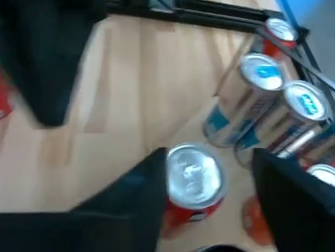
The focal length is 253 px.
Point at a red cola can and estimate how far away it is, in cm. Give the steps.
Location: (193, 177)
Endpoints: (194, 221), (197, 144)
Size in the image = sqrt((197 - 194)^2 + (221 - 144)^2) = 77 px
Actual size ≈ 5.9 cm
Depth = focal length * actual size / size in the image = 253 * 5.9 / 77 = 19.4 cm
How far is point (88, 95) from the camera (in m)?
0.40
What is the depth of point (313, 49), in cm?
226.2
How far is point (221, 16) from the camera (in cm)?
59.5
